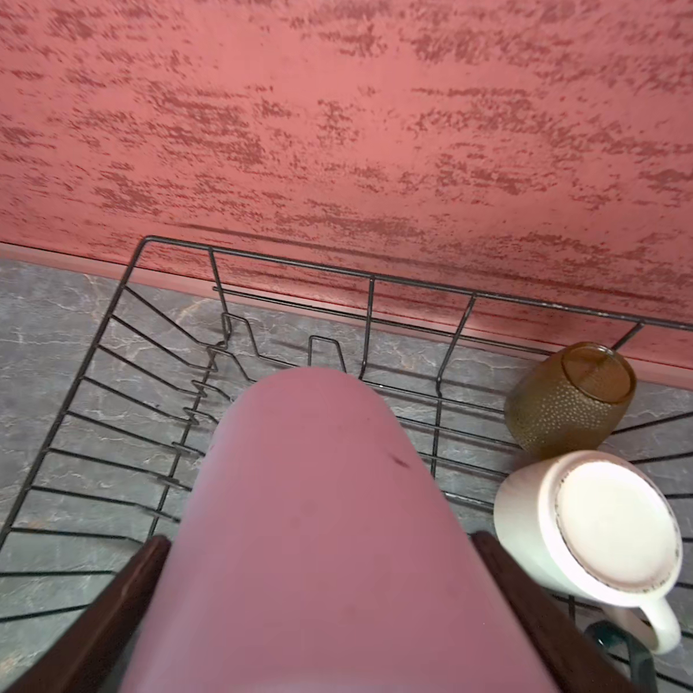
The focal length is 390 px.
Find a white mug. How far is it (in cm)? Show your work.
Pixel: (605, 527)
Opposite edges: (569, 595), (666, 498)
Span in pixels = √((666 − 569)² + (595 − 498)²) = 137 px
Actual span ≈ 8.1 cm
Depth = focal length × actual span / span in pixels = 390 × 8.1 / 137 = 23.1 cm
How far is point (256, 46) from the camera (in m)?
0.219
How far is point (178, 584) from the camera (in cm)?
6.8
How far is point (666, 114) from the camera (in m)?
0.199
